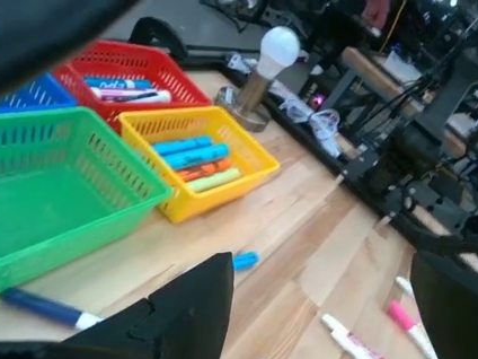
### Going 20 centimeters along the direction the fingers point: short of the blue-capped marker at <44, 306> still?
No.

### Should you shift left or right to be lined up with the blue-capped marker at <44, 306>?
Left.

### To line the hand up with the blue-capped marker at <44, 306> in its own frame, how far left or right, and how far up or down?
17.1 centimeters left; 8.4 centimeters down.

